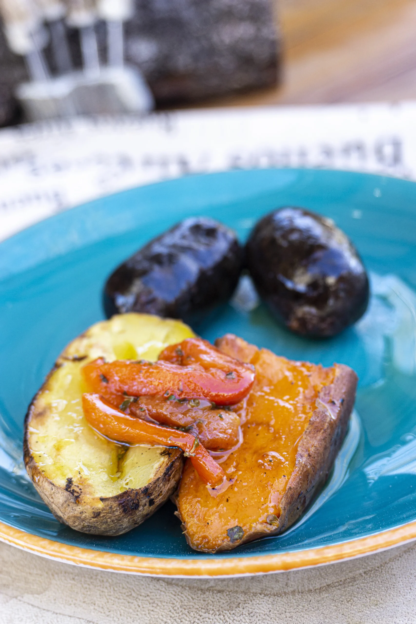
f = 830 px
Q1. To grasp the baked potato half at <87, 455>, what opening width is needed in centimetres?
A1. 7.5 cm

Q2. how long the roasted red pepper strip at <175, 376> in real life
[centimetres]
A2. 6.2 cm

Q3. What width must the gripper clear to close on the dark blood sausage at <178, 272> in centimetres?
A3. 4.3 cm

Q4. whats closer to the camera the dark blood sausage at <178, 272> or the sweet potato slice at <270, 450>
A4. The sweet potato slice

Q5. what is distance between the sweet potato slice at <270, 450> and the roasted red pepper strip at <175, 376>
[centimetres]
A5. 4.3 cm

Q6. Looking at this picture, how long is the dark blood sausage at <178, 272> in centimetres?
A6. 6.7 cm

